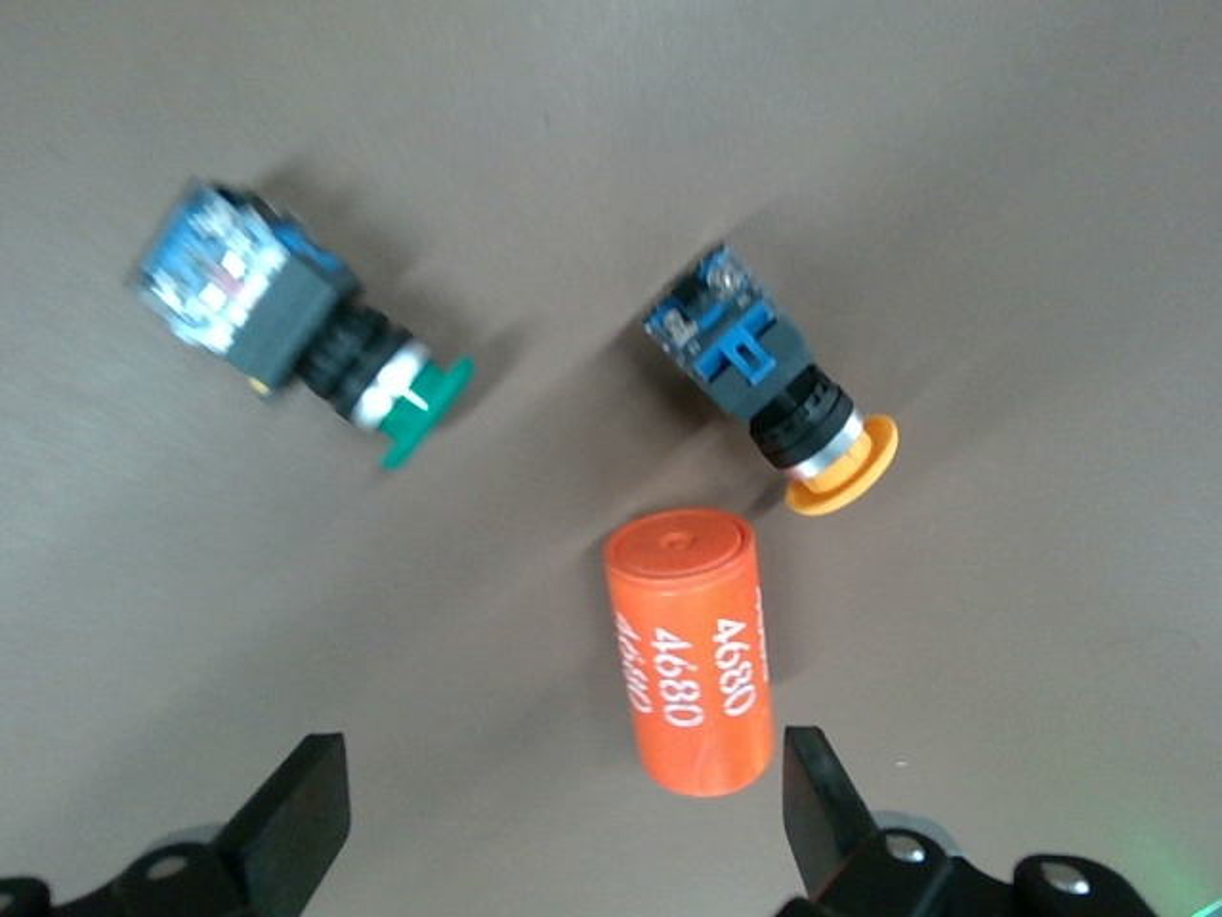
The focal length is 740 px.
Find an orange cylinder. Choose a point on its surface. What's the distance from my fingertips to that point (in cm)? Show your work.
Where the fingertips would meet: at (570, 746), depth ~ 16.4 cm
Orange cylinder: at (680, 564), depth ~ 20.8 cm
Ahead = object depth - fingertip depth = 20.8 - 16.4 = 4.4 cm
Right of the fingertips ~ 2.8 cm
Down from the fingertips ~ -3.5 cm
Straight-line distance = sqrt(ahead**2 + right**2 + down**2) = sqrt(4.4**2 + 2.8**2 + (-3.5)**2) = 6.3 cm
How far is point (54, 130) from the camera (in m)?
0.18
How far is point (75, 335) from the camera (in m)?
0.20
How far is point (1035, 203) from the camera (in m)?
0.22
